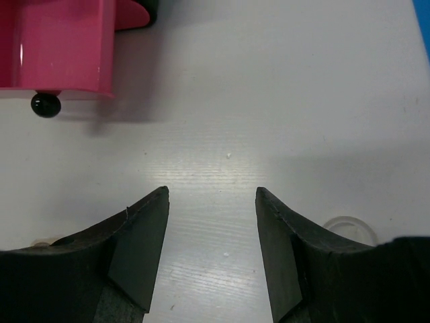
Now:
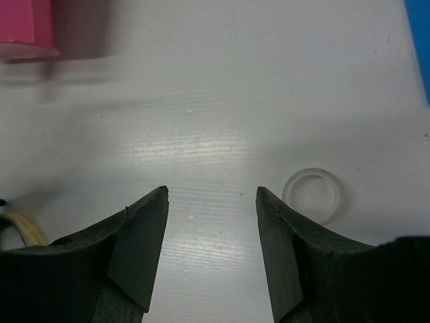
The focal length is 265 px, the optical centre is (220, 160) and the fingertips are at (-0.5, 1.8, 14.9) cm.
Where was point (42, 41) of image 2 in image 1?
[103, 88]
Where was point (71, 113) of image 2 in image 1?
[117, 148]
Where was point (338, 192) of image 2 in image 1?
[370, 239]
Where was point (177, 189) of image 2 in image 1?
[213, 226]
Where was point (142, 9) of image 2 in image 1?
[187, 60]
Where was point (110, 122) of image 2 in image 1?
[153, 159]
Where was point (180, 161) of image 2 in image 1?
[217, 201]
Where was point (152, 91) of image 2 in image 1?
[194, 132]
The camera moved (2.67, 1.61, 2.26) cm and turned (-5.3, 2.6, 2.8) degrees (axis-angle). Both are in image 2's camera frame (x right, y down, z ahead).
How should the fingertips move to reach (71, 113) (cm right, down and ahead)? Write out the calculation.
In image 1: (117, 148)
Lens distortion: small
Without the rotation = (117, 148) rotated by (5.3, -2.6, -2.8) degrees = (101, 128)
Parallax in x = 101 - 71 = 30 px
Pixels from centre = 101 - 220 = -119 px
Depth = (focal length * move right - pixels from centre * move ahead) / parallax = (265 * 2.67 - (-119) * 2.26) / 30 = (707.55 - (-268.94)) / 30 = 976.49 / 30 = 32.5 cm
Right of the camera ≈ -18.4 cm
Down from the camera ≈ -5.8 cm
Offset = (right, down, depth) - fingertips = (-18.4, -5.8, 32.5) - (-0.5, 1.8, 14.9) = (-17.9, -7.6, 17.6) cm
Between the fingers? no
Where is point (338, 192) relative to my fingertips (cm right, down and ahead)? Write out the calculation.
In image 1: (370, 239)
Lens distortion: small, but there's too little parallax to triangulate reliably
Estimated depth ≈ 22.9 cm
Right of the camera = (x - centre x) * depth / focal length = (338 - 220) * 22.9 / 265 = 10.2 cm
Down from the camera = (y - centre y) * depth / focal length = (192 - 160) * 22.9 / 265 = 2.8 cm
Offset = (right, down, depth) - fingertips = (10.2, 2.8, 22.9) - (-0.5, 1.8, 14.9) = (10.7, 1.0, 8.0) cm
Between the fingers? no
